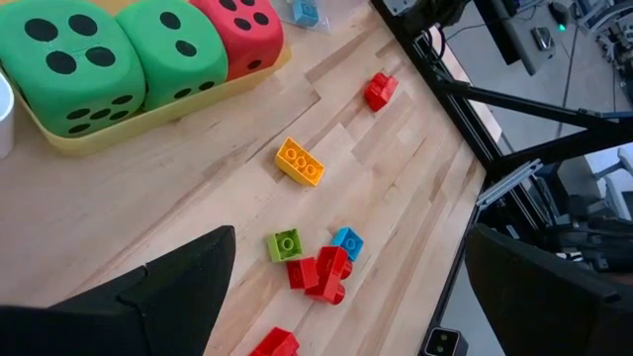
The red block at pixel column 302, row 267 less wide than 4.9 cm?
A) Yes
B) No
A

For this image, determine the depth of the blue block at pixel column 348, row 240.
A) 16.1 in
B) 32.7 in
A

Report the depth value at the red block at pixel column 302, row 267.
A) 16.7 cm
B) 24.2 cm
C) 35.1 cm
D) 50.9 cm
C

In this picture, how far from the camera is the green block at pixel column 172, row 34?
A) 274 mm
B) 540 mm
A

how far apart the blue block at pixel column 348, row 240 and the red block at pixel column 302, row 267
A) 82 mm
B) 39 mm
A

